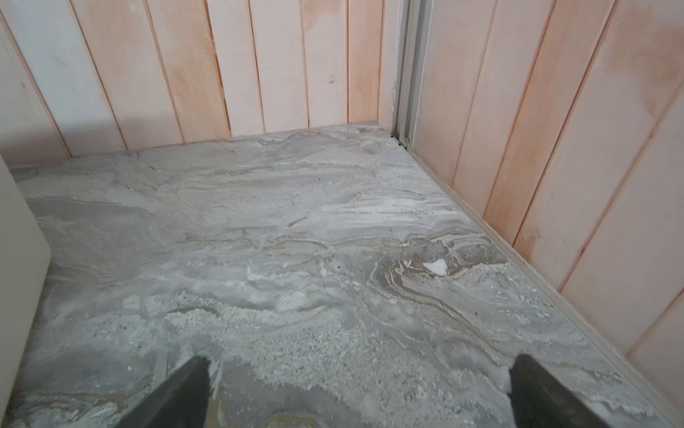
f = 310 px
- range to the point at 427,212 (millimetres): 338
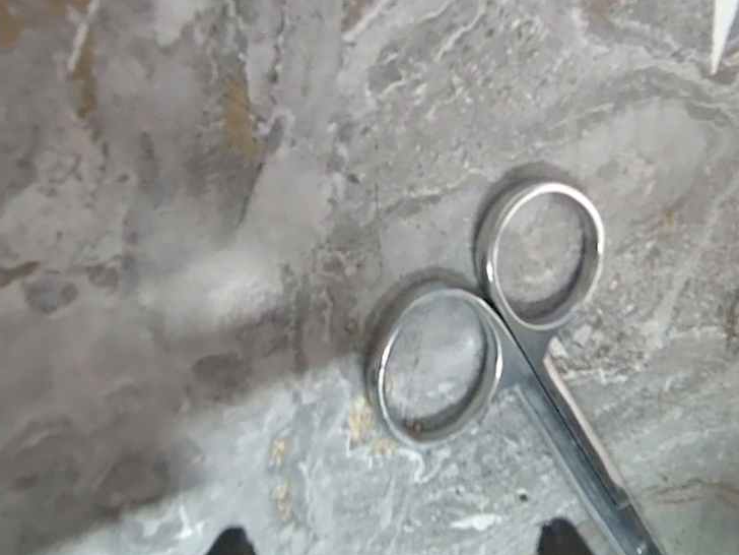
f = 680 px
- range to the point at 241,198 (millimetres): 100
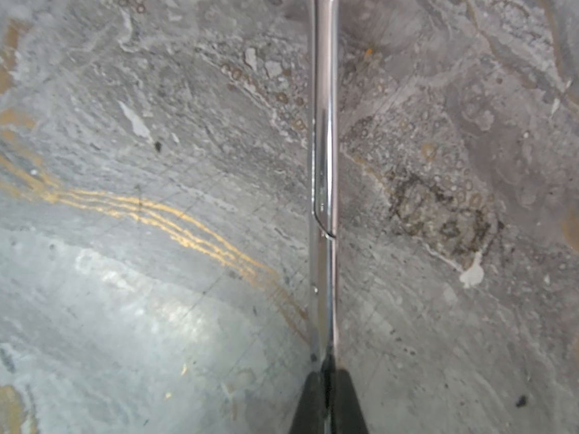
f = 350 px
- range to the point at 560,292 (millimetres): 104
